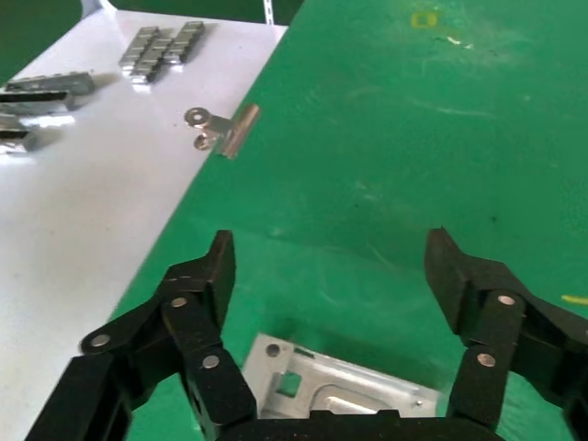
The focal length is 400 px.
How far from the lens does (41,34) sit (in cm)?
207.4

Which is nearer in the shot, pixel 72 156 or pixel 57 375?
pixel 57 375

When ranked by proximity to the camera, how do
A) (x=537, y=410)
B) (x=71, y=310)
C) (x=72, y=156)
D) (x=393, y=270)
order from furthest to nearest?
(x=72, y=156)
(x=71, y=310)
(x=393, y=270)
(x=537, y=410)

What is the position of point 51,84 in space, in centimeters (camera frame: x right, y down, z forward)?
(-35.4, -20.0, 59.1)

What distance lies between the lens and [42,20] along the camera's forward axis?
7.080 feet

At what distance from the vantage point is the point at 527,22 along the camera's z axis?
0.47 m

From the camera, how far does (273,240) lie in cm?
31.1

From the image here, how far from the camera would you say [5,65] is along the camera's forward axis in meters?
1.93

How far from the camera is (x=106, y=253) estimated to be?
42.3cm

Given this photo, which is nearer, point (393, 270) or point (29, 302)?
point (393, 270)

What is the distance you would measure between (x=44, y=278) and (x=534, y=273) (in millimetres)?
444

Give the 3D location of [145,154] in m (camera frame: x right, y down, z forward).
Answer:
(-0.189, -0.084, 0.513)

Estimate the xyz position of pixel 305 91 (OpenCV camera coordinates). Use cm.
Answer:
(1.2, -13.3, 41.4)

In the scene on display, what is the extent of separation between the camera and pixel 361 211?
32.2 cm

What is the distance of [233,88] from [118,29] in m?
0.29

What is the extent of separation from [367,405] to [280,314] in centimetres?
8.1

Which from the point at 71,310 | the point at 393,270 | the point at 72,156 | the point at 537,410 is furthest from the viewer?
the point at 72,156

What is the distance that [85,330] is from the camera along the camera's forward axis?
1.218ft

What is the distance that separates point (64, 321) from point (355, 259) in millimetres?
282

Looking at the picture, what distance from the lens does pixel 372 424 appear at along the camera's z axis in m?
0.07

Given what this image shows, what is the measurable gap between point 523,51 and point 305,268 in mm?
360

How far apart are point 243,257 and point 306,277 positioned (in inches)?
1.99

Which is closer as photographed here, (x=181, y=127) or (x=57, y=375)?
(x=57, y=375)
